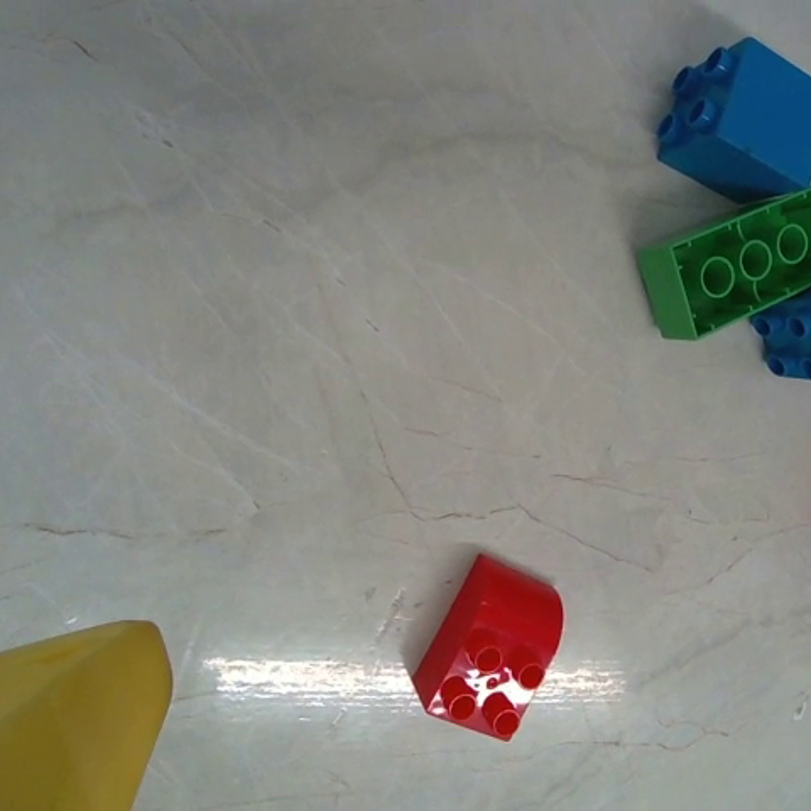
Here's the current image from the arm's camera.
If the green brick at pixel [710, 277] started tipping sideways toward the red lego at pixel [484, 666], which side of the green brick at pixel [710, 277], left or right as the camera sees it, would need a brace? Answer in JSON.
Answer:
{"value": "left"}
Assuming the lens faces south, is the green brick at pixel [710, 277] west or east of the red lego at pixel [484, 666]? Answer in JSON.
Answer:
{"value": "west"}
